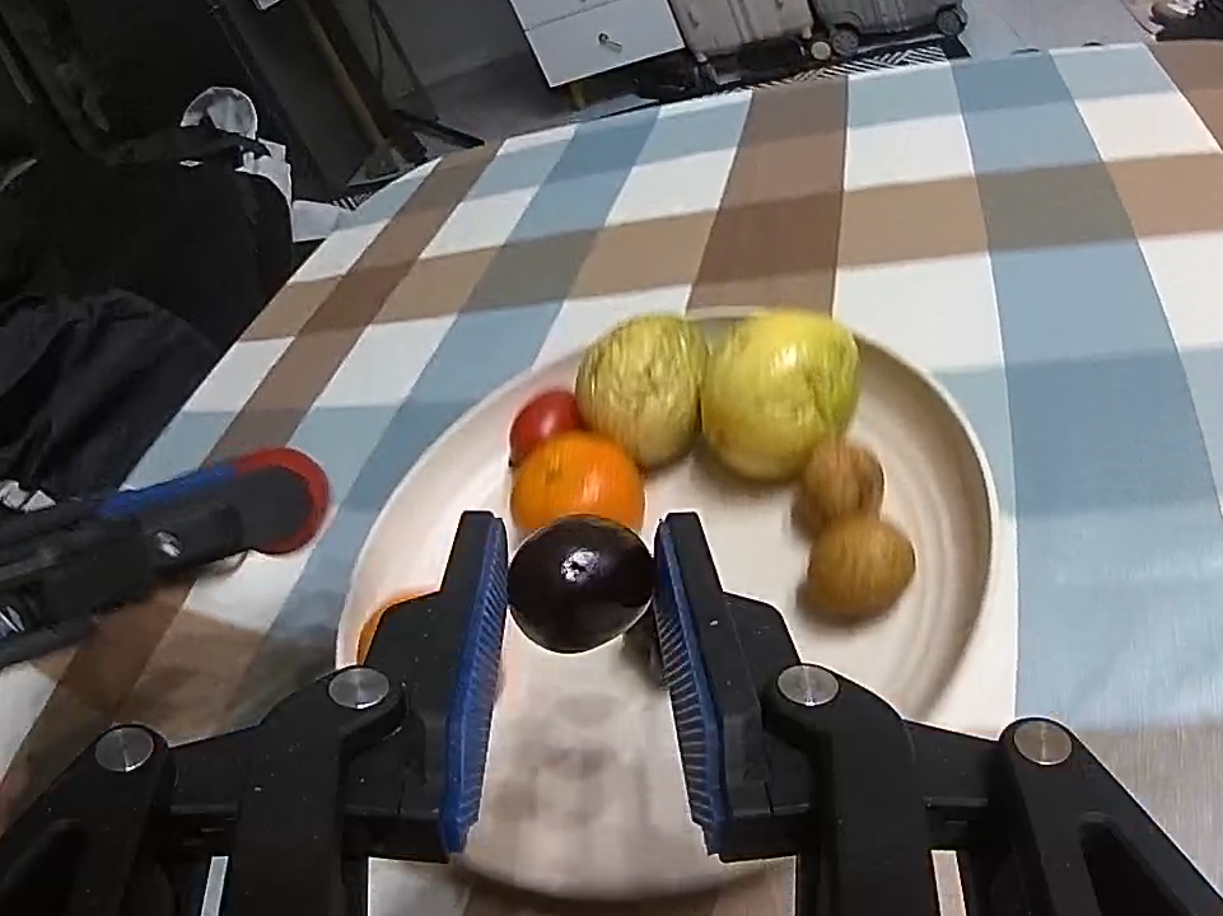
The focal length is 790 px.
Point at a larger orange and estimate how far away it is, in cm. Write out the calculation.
Pixel: (578, 471)
Endpoints: (513, 481), (642, 481)
Size in pixels = 642 − 513 = 129 px
Actual size ≈ 3.9 cm
Depth = focal length × actual size ÷ size in pixels = 790 × 3.9 ÷ 129 = 23.9 cm
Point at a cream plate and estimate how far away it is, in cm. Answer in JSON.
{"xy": [586, 798], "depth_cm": 18.4}
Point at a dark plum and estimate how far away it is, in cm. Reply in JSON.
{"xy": [578, 574], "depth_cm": 12.1}
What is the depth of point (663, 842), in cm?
16.2
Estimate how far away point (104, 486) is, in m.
0.603
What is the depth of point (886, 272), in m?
0.304
